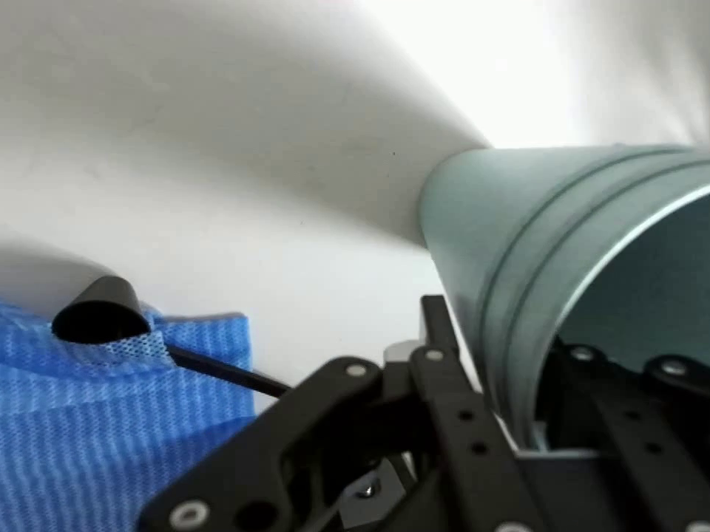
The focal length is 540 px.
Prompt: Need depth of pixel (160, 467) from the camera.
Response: 26.5 cm

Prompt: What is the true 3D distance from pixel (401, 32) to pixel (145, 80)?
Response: 10.7 cm

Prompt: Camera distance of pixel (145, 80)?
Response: 22.1 cm

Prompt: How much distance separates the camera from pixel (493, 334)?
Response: 13.9 cm

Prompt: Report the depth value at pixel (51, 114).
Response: 21.9 cm

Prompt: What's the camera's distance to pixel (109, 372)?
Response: 23.1 cm

